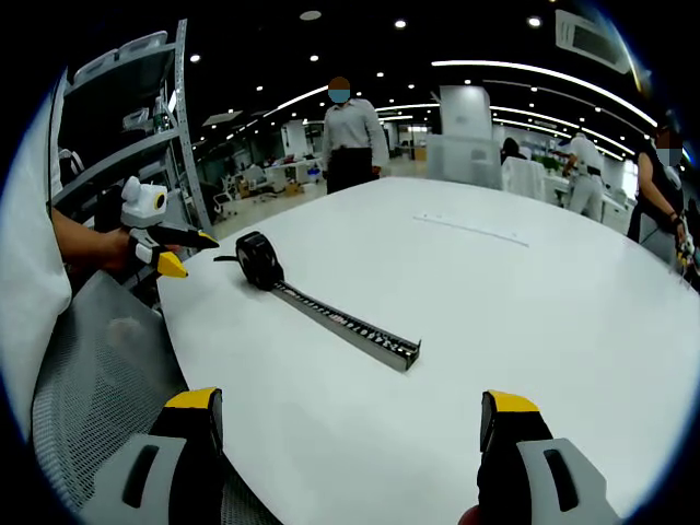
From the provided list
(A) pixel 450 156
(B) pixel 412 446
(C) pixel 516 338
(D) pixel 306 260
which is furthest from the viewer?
(A) pixel 450 156

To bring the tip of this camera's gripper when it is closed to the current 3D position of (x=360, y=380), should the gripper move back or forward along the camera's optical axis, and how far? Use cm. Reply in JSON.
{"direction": "forward", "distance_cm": 7.0}

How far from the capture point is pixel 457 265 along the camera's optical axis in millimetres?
326

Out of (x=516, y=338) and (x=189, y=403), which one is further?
(x=516, y=338)

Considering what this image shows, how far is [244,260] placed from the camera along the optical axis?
0.367m

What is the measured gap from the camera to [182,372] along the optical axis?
0.701 feet

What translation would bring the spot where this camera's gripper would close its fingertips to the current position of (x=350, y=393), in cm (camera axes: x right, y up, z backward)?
(-0.6, -4.1, -6.0)

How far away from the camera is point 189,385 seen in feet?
0.645

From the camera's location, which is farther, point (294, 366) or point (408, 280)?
point (408, 280)

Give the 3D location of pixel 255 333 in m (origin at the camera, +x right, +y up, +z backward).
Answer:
(-0.118, -0.069, -0.258)

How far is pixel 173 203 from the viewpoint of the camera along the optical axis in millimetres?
1034

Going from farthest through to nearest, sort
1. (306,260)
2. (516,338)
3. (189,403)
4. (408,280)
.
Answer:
(306,260), (408,280), (516,338), (189,403)

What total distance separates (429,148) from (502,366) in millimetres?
1260

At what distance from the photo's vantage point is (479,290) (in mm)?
272

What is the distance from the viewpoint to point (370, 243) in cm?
41.7

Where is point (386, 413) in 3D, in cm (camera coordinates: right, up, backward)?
(2.8, -11.2, -16.5)

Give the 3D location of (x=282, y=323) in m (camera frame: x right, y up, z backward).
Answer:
(-0.085, -0.057, -0.269)

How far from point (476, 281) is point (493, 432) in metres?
0.258

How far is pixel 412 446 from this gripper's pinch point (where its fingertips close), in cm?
8.0

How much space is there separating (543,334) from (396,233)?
31.8 centimetres

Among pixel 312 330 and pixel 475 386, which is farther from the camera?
pixel 312 330

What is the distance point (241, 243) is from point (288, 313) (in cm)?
16.4

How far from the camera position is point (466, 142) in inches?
38.57

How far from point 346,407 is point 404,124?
5902 mm

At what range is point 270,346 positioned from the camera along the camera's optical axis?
0.784ft

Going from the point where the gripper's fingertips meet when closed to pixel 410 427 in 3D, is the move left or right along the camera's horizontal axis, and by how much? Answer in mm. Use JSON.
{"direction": "right", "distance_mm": 42}

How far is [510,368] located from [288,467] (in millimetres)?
215
